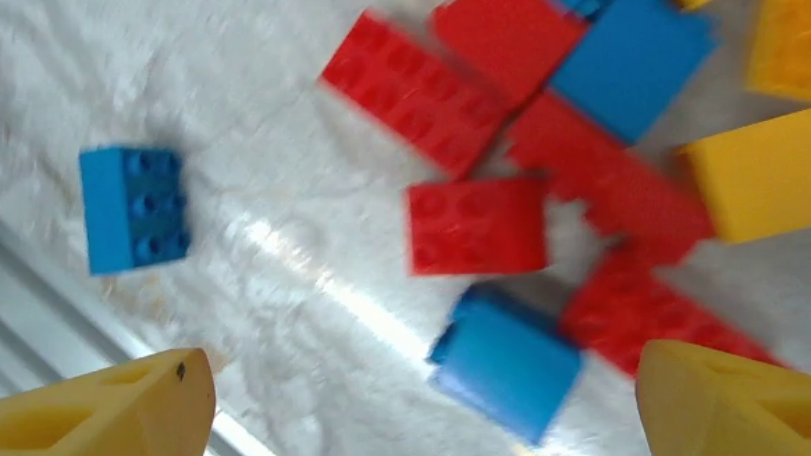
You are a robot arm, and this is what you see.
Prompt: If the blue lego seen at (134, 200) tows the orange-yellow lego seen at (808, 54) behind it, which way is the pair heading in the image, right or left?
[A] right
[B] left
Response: [B]

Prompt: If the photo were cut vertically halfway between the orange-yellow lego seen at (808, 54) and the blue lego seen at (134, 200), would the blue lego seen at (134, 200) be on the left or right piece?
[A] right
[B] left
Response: [B]

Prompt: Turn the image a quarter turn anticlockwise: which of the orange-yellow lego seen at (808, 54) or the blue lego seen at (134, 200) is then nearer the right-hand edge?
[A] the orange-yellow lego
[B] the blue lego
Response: [B]

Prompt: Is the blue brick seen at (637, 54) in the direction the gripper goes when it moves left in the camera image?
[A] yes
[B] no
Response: [B]

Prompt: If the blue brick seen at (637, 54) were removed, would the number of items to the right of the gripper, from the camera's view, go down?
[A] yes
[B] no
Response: [A]

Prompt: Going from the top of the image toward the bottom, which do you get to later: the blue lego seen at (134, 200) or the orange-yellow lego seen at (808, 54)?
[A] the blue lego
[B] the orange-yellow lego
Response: [A]

